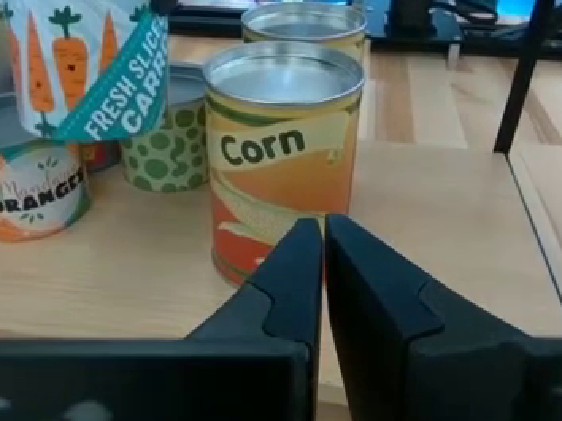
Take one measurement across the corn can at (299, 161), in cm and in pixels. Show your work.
True span: about 6.1 cm
Edge pixels: (209, 165), (355, 159)
Span in the image = sqrt((355 - 209)^2 + (165 - 159)^2) = 146 px
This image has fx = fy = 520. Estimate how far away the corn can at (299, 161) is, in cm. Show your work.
Depth = focal length * true span / span in the image = 520 * 6.1 / 146 = 21.7 cm
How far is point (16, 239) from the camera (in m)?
0.26
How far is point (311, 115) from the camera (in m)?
0.19
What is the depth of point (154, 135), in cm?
28.6
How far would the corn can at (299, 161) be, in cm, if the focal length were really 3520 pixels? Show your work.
Depth = focal length * true span / span in the image = 3520 * 6.1 / 146 = 147.1 cm
